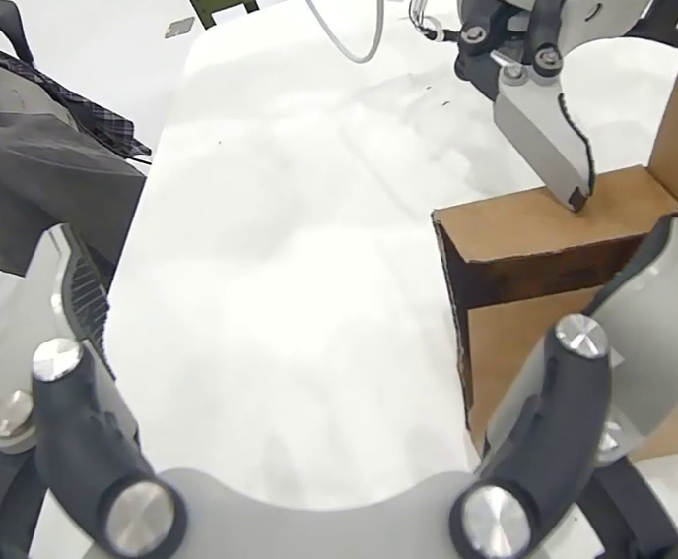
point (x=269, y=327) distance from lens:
28.3 centimetres.
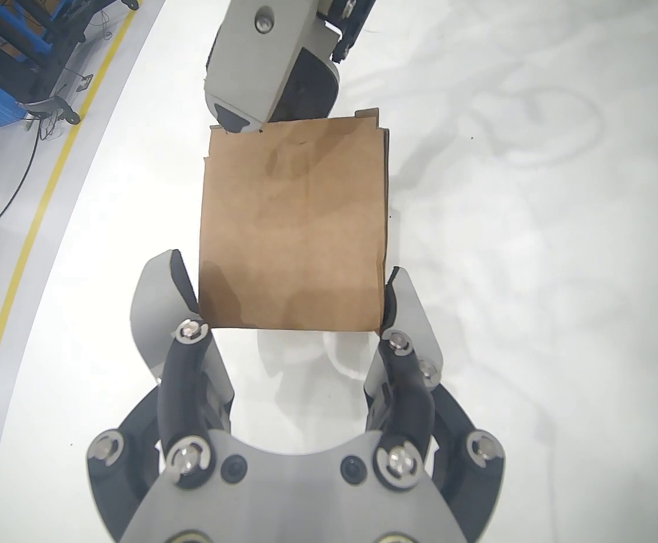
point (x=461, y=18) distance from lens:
23.1 centimetres.
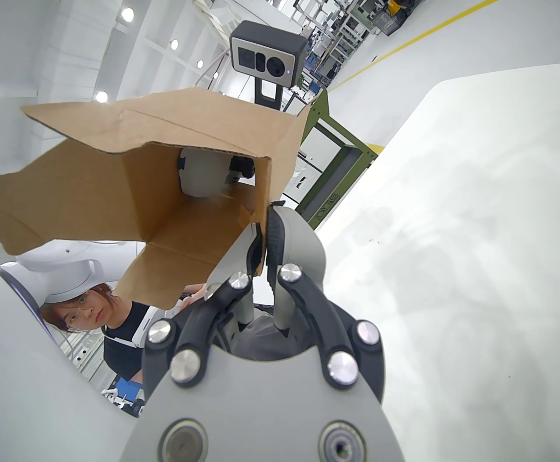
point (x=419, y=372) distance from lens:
21.7 centimetres.
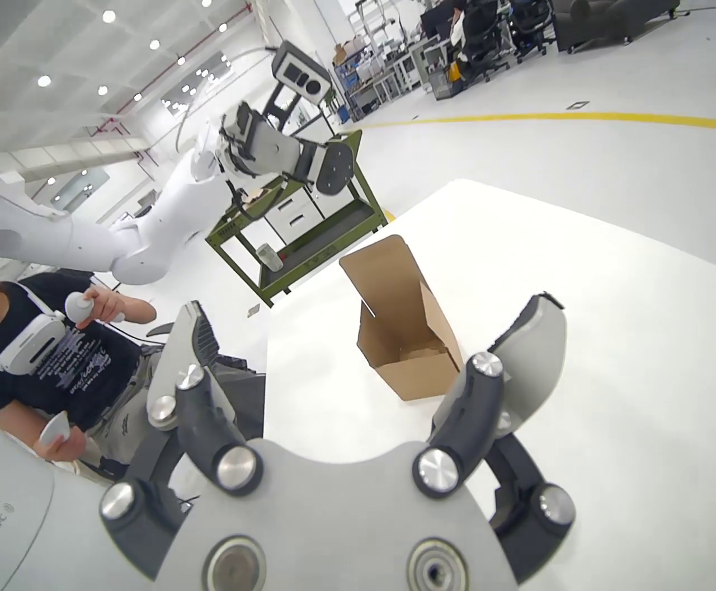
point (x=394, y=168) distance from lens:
275.9 centimetres.
